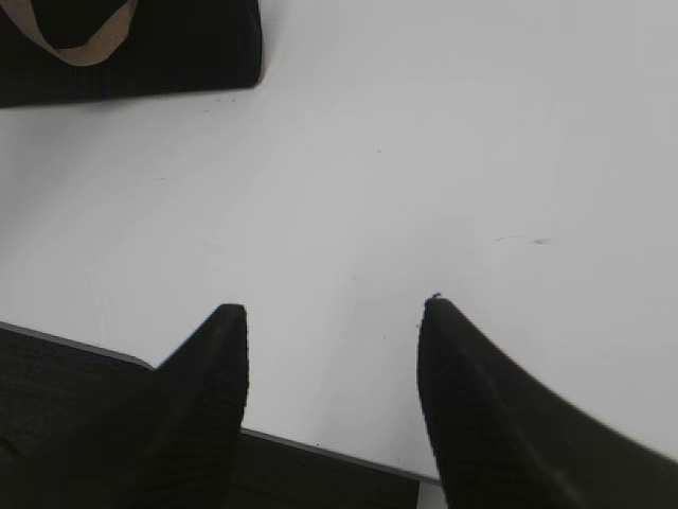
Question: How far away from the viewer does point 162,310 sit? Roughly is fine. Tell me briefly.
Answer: The distance from the camera to point 162,310 is 33 centimeters.

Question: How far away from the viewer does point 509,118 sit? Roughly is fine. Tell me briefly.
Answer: The distance from the camera to point 509,118 is 39 centimeters.

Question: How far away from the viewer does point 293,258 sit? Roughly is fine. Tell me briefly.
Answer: The distance from the camera to point 293,258 is 34 centimeters.

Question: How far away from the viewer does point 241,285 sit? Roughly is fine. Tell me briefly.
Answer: The distance from the camera to point 241,285 is 33 centimeters.

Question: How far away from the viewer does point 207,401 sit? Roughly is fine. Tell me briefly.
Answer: The distance from the camera to point 207,401 is 9 centimeters.

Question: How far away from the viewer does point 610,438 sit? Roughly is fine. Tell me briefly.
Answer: The distance from the camera to point 610,438 is 7 centimeters.

